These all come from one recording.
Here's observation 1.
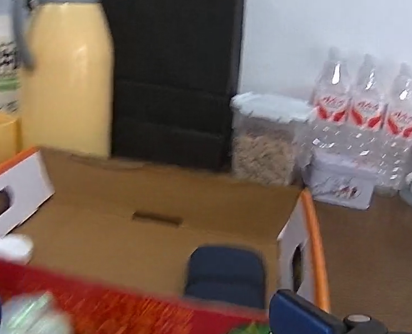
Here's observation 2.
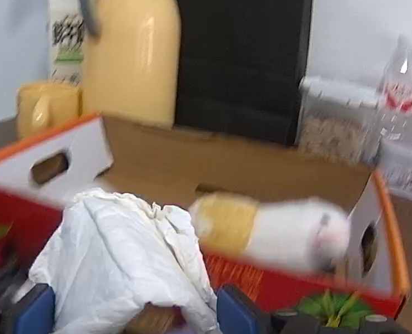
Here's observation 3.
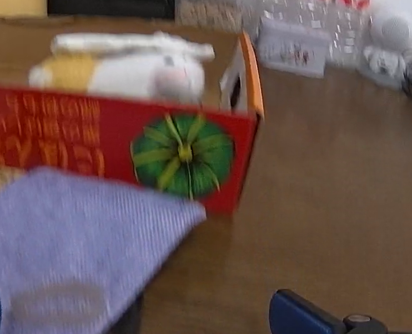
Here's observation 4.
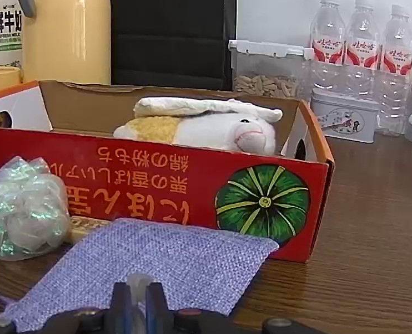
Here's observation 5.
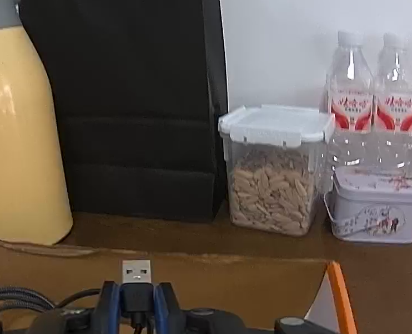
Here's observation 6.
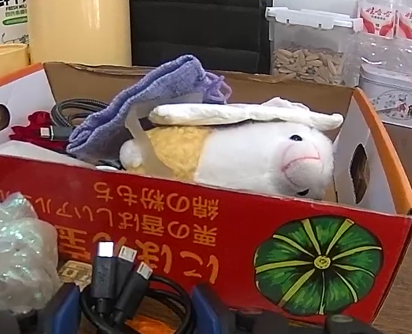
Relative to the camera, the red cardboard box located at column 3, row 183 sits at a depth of 20 cm.
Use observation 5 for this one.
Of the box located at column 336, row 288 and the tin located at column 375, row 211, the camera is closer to the box.
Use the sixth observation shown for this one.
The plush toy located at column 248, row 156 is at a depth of 21 cm.
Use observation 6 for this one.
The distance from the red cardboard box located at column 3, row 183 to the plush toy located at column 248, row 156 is 13 cm.
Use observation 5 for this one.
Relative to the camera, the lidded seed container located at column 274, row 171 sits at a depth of 45 cm.
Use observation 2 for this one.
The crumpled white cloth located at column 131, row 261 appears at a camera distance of 12 cm.
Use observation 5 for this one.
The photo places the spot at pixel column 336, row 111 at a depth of 50 cm.
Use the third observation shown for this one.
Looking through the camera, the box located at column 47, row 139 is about 24 cm away.
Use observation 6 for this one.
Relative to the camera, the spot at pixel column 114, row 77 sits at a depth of 41 cm.
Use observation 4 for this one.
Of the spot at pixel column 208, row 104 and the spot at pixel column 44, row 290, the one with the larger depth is the spot at pixel column 208, row 104.
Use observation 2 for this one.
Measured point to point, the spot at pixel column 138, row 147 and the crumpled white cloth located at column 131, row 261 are 37 cm apart.
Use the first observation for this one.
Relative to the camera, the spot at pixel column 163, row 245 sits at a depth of 44 cm.
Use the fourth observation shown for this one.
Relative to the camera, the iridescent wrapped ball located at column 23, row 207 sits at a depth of 22 cm.
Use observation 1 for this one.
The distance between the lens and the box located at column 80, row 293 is 26 cm.
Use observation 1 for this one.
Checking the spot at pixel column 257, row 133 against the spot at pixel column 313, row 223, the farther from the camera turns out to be the spot at pixel column 257, row 133.
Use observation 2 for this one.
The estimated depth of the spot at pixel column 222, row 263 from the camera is 24 cm.
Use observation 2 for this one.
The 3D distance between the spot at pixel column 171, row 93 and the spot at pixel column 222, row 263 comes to 40 cm.
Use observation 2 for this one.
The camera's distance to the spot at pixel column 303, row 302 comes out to 23 cm.
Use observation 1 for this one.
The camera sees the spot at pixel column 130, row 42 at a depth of 65 cm.
